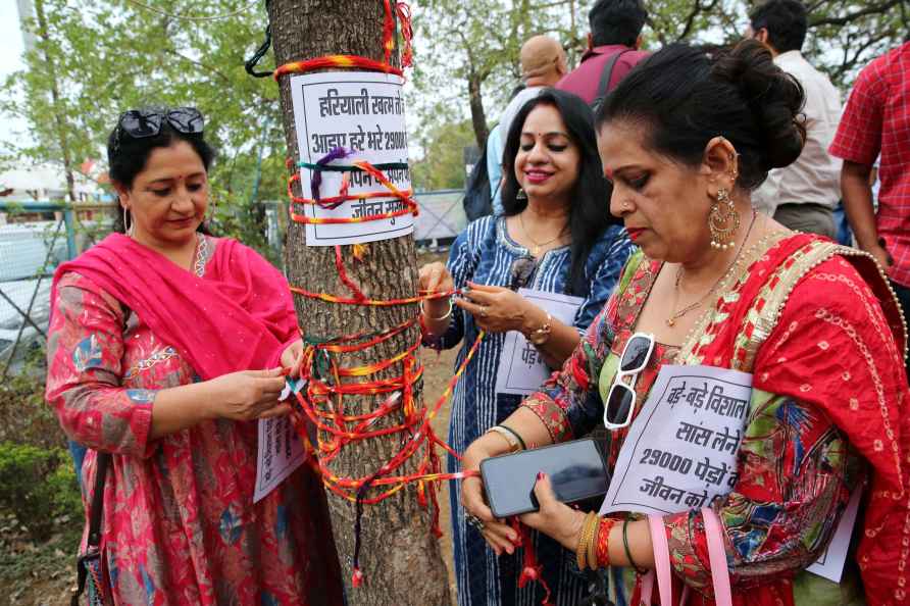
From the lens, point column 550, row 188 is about 1217 mm away.
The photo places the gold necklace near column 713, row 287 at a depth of 863 mm.
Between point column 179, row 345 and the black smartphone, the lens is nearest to the black smartphone.
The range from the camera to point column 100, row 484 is 1044 mm.
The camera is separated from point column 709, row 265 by 877 mm.
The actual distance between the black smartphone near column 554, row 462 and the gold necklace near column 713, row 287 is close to 279 mm.
